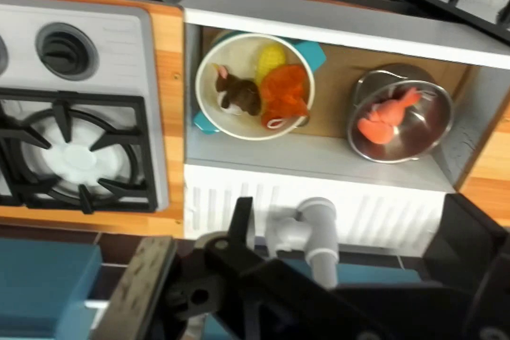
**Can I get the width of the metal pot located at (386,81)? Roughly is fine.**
approx. 12 centimetres

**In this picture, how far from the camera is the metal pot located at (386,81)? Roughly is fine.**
approx. 38 centimetres

